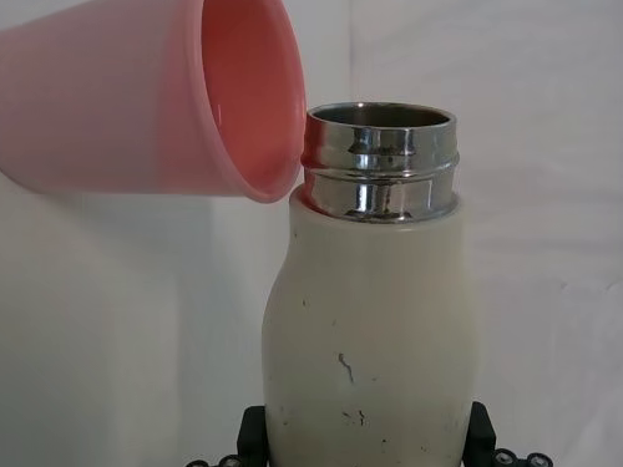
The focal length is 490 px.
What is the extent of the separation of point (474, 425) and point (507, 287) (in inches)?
13.33

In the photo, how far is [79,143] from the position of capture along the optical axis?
137 millimetres

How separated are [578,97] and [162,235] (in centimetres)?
40.1

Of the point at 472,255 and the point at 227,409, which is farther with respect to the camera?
the point at 472,255

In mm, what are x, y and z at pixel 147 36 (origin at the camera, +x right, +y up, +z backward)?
(-38, 45, -118)

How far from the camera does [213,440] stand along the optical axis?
10.10 inches

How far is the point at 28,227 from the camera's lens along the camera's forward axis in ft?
0.541

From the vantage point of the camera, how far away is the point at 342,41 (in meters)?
0.512

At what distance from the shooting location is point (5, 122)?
144 mm

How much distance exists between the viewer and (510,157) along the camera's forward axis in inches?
18.22

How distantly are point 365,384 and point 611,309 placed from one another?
0.396 m

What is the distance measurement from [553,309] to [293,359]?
0.388m

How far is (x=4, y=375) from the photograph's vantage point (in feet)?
0.501

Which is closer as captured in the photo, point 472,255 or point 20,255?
point 20,255

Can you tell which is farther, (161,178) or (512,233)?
(512,233)

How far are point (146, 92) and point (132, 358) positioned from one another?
12.5 cm

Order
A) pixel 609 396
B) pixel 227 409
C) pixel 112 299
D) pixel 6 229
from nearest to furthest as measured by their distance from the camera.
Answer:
pixel 6 229 → pixel 112 299 → pixel 227 409 → pixel 609 396

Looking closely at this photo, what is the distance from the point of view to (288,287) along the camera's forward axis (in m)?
0.131

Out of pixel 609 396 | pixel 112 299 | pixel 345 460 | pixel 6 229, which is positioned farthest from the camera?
pixel 609 396

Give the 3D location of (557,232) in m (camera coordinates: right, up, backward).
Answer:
(0.230, 0.001, -0.443)

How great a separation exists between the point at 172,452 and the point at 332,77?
364 mm

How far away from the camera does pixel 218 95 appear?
0.176 metres

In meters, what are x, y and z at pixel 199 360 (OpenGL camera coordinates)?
(-0.056, -0.065, -0.250)
